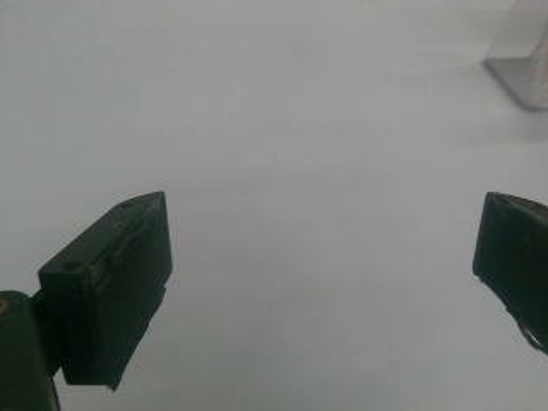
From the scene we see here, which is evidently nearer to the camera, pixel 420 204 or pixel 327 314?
pixel 327 314

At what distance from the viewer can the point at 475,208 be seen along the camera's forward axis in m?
0.182

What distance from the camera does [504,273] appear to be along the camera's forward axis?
8.5 centimetres

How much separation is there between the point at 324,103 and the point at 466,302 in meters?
0.133

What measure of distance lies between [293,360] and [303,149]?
10.7 cm

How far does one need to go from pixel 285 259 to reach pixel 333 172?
0.057m

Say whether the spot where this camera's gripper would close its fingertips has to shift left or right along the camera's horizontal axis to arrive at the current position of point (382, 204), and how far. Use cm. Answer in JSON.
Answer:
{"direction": "right", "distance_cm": 3.9}

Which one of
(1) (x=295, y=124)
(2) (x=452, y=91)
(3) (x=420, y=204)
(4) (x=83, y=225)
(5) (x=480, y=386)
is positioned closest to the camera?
(5) (x=480, y=386)

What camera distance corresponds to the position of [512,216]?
0.270 feet

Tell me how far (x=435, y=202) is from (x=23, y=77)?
234mm

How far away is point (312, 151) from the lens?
196 mm

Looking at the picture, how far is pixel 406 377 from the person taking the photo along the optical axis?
5.13 inches

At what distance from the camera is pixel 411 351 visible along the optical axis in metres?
0.136

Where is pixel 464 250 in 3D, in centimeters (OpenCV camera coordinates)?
(8.7, 2.1, 16.6)

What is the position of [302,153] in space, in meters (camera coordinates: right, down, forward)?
(0.015, -0.027, 0.194)

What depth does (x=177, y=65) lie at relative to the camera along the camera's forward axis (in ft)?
0.756

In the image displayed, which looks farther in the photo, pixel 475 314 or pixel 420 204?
pixel 420 204

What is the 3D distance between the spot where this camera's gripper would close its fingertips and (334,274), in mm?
51

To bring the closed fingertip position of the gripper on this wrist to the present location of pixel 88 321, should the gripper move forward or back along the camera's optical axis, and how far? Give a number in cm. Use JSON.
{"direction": "back", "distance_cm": 4.8}

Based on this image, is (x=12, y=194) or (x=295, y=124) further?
(x=295, y=124)

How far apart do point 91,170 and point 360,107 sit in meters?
0.151

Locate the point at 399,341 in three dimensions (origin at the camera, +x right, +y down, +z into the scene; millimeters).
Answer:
(47, 51, 138)

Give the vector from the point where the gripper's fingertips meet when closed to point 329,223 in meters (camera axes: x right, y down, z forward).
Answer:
(0.012, 0.006, 0.057)

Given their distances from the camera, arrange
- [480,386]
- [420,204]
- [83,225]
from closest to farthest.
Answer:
[480,386] → [83,225] → [420,204]

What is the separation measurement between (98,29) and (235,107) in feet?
0.385

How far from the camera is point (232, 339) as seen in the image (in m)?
0.133

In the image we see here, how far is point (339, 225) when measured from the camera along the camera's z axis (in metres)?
0.169
